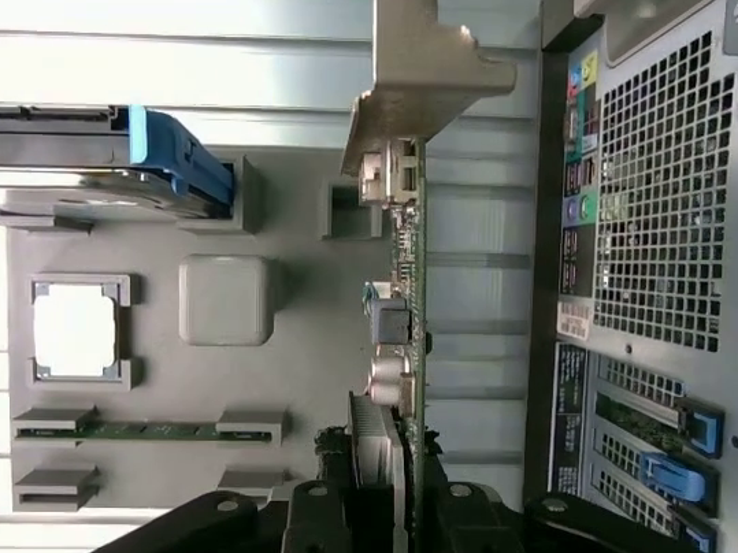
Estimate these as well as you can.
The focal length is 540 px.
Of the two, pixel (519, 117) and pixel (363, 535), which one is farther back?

pixel (519, 117)

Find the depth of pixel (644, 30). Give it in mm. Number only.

233

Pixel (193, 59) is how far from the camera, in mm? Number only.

309

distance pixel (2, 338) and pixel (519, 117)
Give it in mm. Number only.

329

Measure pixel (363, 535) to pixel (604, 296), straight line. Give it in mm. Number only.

192

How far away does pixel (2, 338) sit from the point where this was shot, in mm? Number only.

305

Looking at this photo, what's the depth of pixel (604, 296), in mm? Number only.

261

